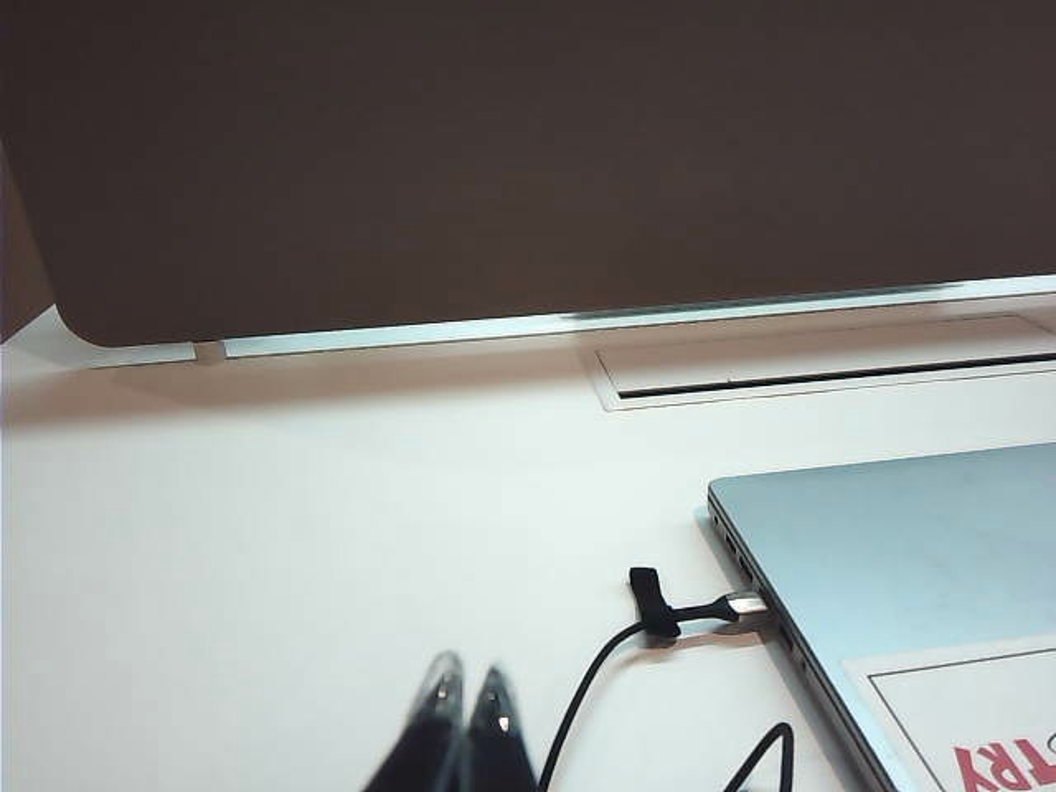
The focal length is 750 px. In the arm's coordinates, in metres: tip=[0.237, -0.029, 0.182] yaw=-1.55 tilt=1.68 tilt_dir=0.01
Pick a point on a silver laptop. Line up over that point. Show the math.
Silver laptop: at (896, 556)
Spot straight below the gripper: below the picture
Gap right in the picture ≈ 0.159 m
Gap up in the picture ≈ 0.214 m
Picture right, in the arm's axes = (cos(yaw), sin(yaw)) = (cos(-1.55), sin(-1.55)) = (0.021, -1.000)
Picture up, in the arm's axes = (-sin(yaw), cos(yaw)) = (1.000, 0.021)
Move = gap right × picture right + gap up × picture up = 0.159 × (0.021, -1.000) + 0.214 × (1.000, 0.021) = (0.217, -0.155) m
Target = tip + move = (0.237, -0.029) + (0.217, -0.155) = (0.454, -0.184) m
Distance to move = √(0.217² + (-0.155)²) = 0.267 m
Already lined up (within 0.02 m)? 0.267 ≥ 0.02, so no
